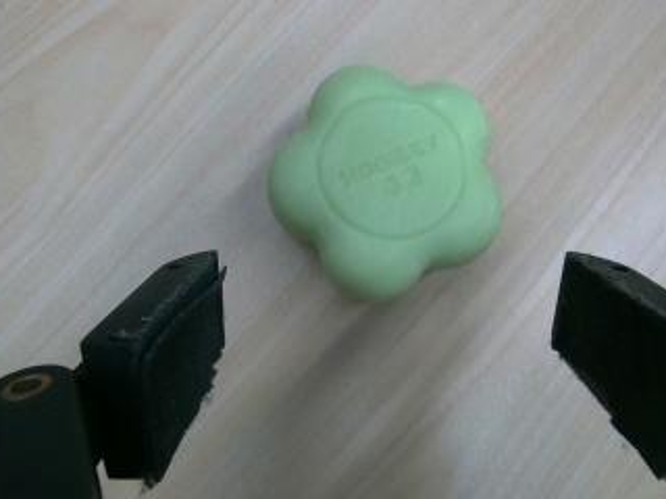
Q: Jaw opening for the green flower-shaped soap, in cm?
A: 6 centimeters
